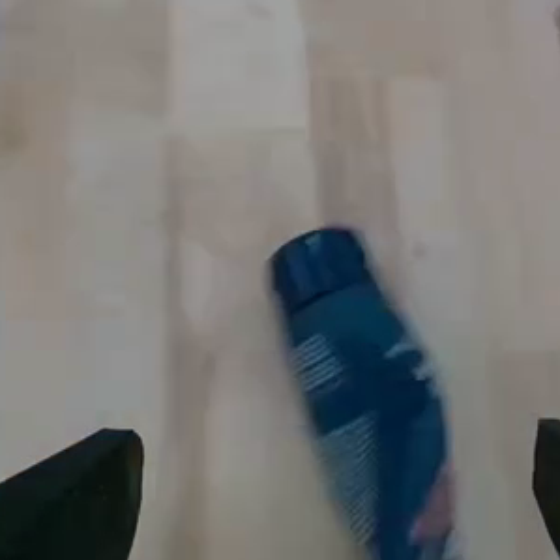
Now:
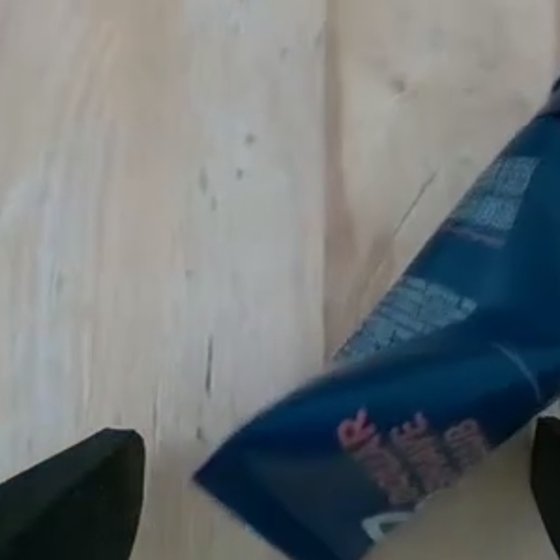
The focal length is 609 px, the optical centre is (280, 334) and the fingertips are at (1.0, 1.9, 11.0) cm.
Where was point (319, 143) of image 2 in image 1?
[166, 291]
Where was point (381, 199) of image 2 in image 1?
[212, 329]
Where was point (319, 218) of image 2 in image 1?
[169, 344]
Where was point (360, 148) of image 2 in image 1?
[194, 294]
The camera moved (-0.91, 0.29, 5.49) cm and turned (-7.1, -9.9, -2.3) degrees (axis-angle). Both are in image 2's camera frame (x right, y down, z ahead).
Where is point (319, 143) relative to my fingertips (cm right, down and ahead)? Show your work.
In image 1: (166, 291)
Lens distortion: small
Corrected for the turn = (166, 291) rotated by (7.1, 9.9, 2.3) degrees = (275, 213)
Shift in y = 213 - 143 = 70 px
Pixels from centre = 213 - 334 = -121 px
Depth = (focal length × move down - pixels from centre × move ahead) / shift = (609 × 0.29 - (-121) × 5.49) / 70 = (176.61 - (-664.29)) / 70 = 840.9 / 70 = 12.0 cm
Right of the camera = (x - centre x) × depth / focal length = (319 - 280) × 12.0 / 609 = 0.8 cm
Down from the camera = (y - centre y) × depth / focal length = (143 - 334) × 12.0 / 609 = -3.8 cm
From the fingertips = (right, down, depth) - fingertips = (0.8, -3.8, 12.0) - (1.0, 1.9, 11.0) = (-0.2, -5.7, 1.0) cm
Between the fingers? no
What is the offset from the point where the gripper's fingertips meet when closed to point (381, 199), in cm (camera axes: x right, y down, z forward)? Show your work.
In image 1: (212, 329)
Lens distortion: small
Corrected for the turn = (212, 329) rotated by (7.1, 9.9, 2.3) degrees = (319, 252)
Shift in x = 319 - 381 = -62 px
Pixels from centre = 319 - 280 = 39 px
Depth = (focal length × move right - pixels from centre × move ahead) / shift = (609 × (-0.91) - 39 × 5.49) / (-62) = (-554.19 - 214.11) / (-62) = -768.3 / (-62) = 12.4 cm
Right of the camera = (x - centre x) × depth / focal length = (381 - 280) × 12.4 / 609 = 2.1 cm
Down from the camera = (y - centre y) × depth / focal length = (199 - 334) × 12.4 / 609 = -2.7 cm
From the fingertips = (right, down, depth) - fingertips = (2.1, -2.7, 12.4) - (1.0, 1.9, 11.0) = (1.1, -4.6, 1.4) cm
Between the fingers? no
